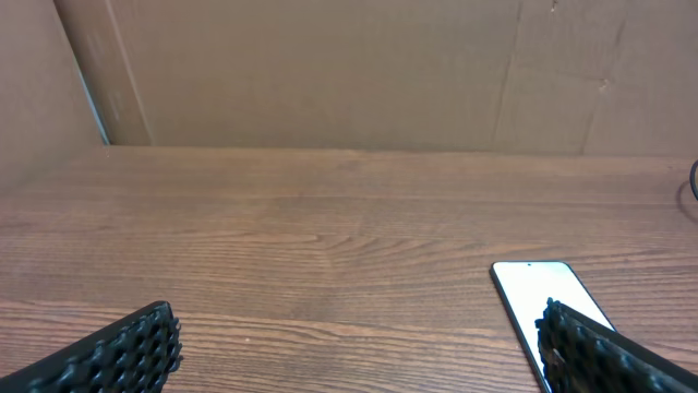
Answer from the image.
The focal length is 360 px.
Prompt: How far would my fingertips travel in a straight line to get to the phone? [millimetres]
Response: about 289 mm

